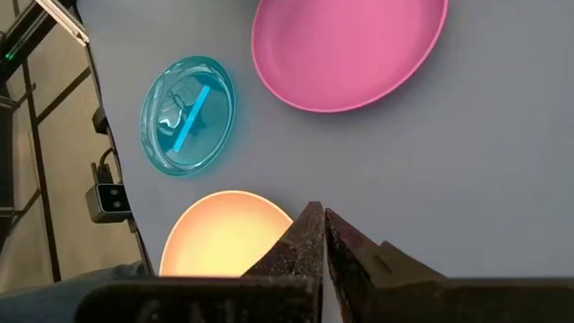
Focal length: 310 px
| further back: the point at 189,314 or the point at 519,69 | the point at 519,69 |
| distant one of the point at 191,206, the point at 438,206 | the point at 191,206 |
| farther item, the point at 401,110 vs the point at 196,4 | the point at 196,4 |
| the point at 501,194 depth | 0.243 metres |
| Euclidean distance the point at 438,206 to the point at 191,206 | 0.250 metres |
